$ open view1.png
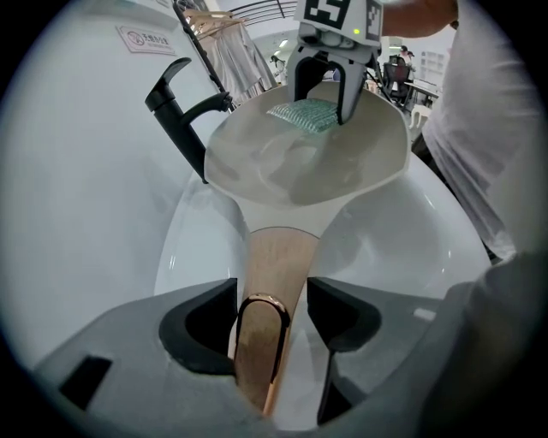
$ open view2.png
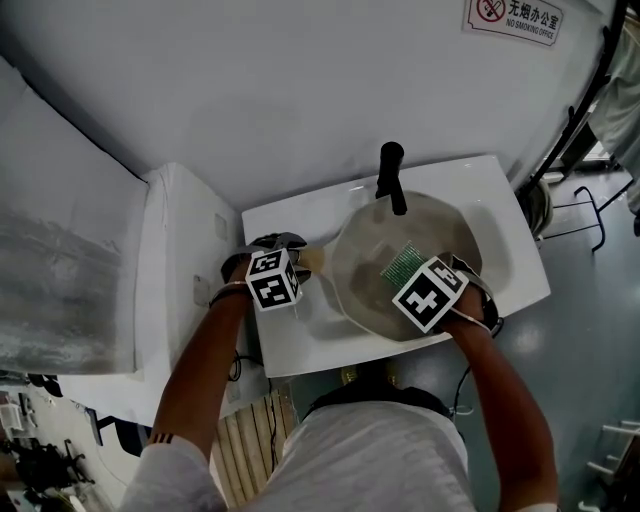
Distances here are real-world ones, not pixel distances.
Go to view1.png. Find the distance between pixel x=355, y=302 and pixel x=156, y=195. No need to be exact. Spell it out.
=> Thirty-one centimetres.
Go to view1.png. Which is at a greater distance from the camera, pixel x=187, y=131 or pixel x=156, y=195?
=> Pixel x=156, y=195.
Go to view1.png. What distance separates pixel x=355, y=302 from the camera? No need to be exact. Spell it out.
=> Four centimetres.
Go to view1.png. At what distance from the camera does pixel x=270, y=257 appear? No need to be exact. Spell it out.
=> Eight centimetres.
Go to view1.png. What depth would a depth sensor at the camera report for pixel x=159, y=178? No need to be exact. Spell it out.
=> Twenty-one centimetres.
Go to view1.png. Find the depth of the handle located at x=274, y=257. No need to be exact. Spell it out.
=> Eight centimetres.
